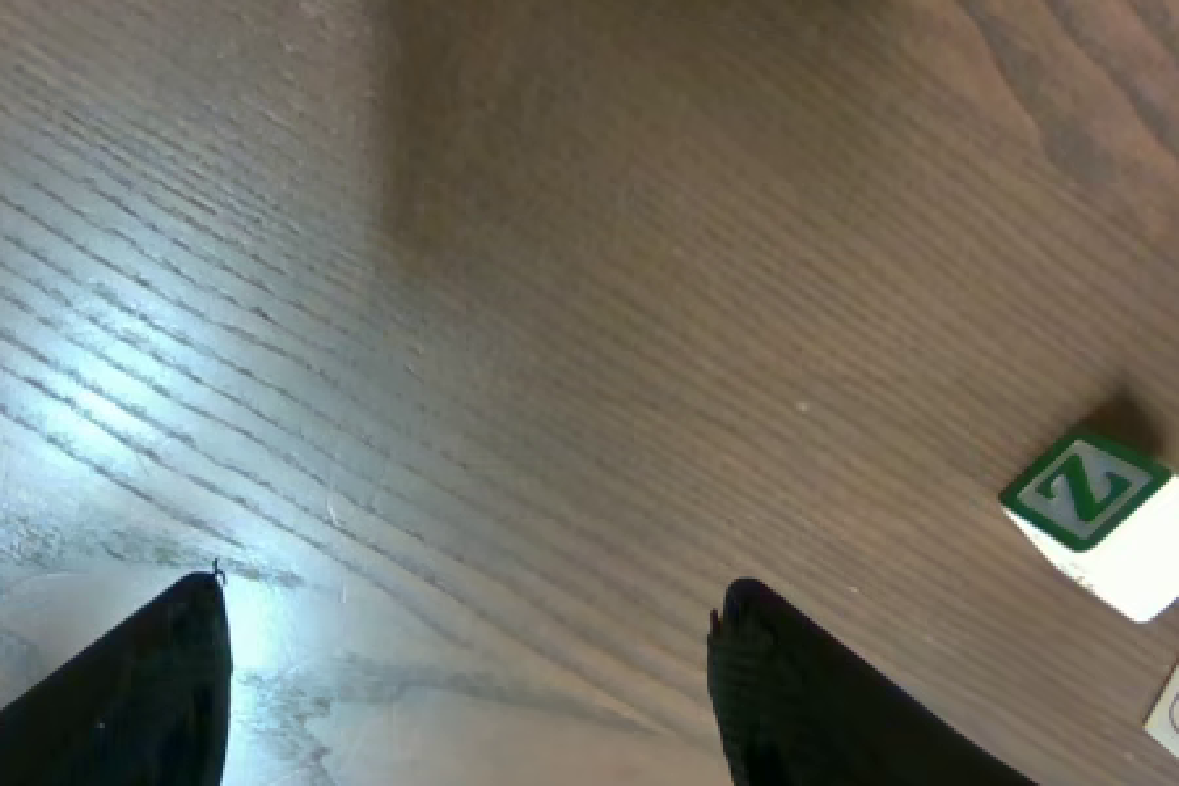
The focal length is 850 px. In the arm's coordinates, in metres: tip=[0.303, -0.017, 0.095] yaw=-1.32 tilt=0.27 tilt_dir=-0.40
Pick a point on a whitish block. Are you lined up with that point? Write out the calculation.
Whitish block: at (1099, 501)
Spot straight below the gripper: (393, 356)
Gap right in the image ≈ 0.172 m
Gap up in the image ≈ -0.037 m
Image right, in the arm's axes = (cos(yaw), sin(yaw)) = (cos(-1.32), sin(-1.32)) = (0.248, -0.969)
Image up, in the arm's axes = (-sin(yaw), cos(yaw)) = (0.969, 0.248)
Move = gap right * image right + gap up * image up = 0.172 * (0.248, -0.969) + (-0.037) * (0.969, 0.248) = (0.007, -0.176) m
New position = tip + move = (0.303, -0.017) + (0.007, -0.176) = (0.310, -0.193) m
Distance to move = sqrt(0.007^2 + (-0.176)^2) = 0.176 m
Lined up (within 0.02 m)? 0.176 >= 0.02, so no
